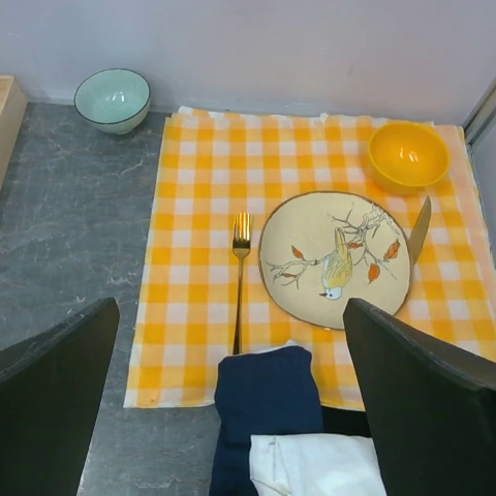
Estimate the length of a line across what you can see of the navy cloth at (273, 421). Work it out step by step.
Real span ≈ 10.6 cm
Edges: (221, 419), (322, 424)
Span in the image = √((322 − 221)² + (424 − 419)²) = 101 px
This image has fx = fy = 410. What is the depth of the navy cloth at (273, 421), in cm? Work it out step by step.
Depth = focal length × real span ÷ span in the image = 410 × 10.6 ÷ 101 = 43.0 cm
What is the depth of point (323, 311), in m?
0.492
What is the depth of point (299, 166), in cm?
60.2
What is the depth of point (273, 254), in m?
0.524
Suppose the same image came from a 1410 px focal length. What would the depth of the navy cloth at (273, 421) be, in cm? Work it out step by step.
Depth = focal length × real span ÷ span in the image = 1410 × 10.6 ÷ 101 = 148.0 cm
